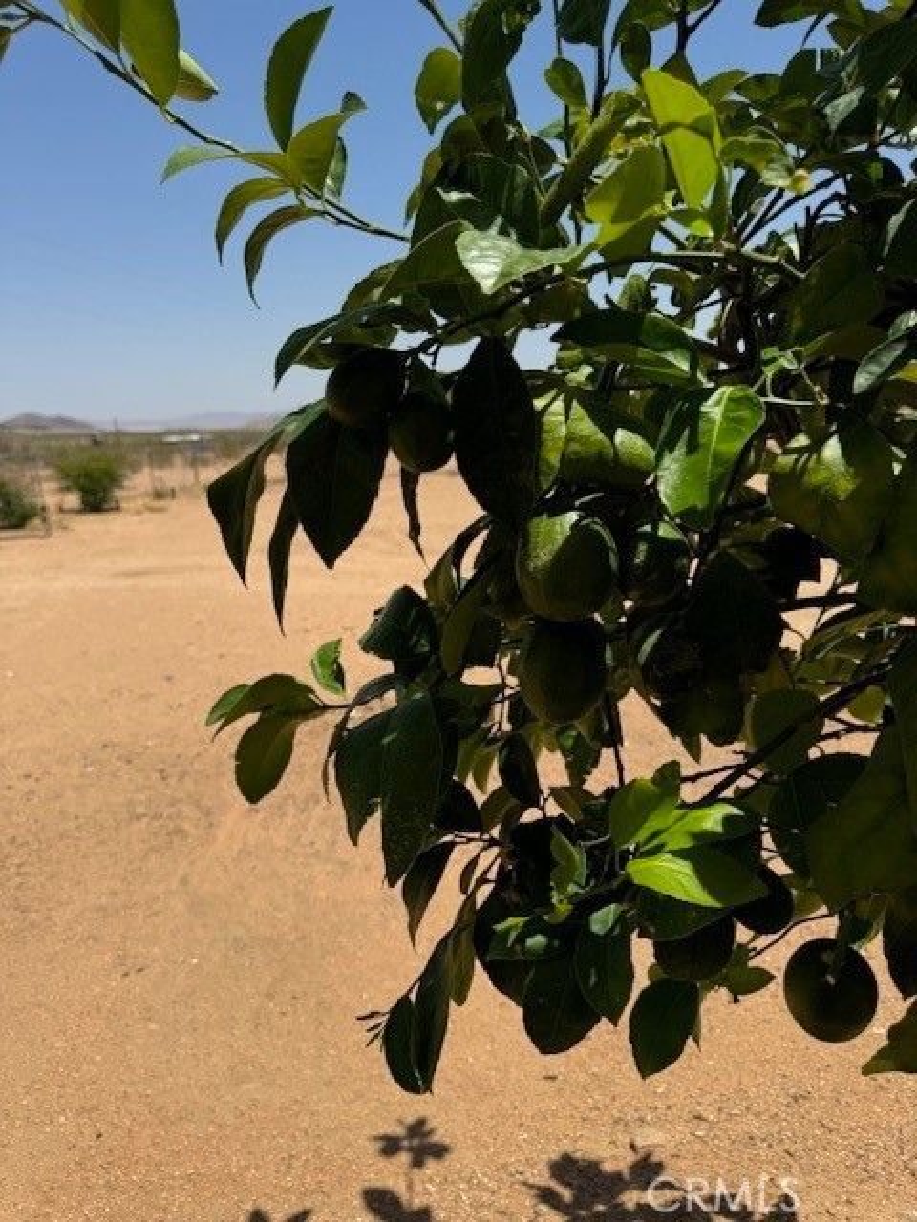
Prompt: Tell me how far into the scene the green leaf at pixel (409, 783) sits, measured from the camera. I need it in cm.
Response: I'd estimate 91.8 cm.

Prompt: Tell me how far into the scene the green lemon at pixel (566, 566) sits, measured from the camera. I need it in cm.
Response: I'd estimate 86.3 cm.

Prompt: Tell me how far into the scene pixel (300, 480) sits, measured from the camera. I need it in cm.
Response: I'd estimate 87.1 cm.

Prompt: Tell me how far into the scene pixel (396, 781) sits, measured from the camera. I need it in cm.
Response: I'd estimate 91.9 cm.

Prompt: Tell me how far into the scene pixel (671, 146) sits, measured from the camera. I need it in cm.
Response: I'd estimate 84.3 cm.

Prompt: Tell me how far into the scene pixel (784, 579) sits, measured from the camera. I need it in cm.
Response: I'd estimate 99.3 cm.

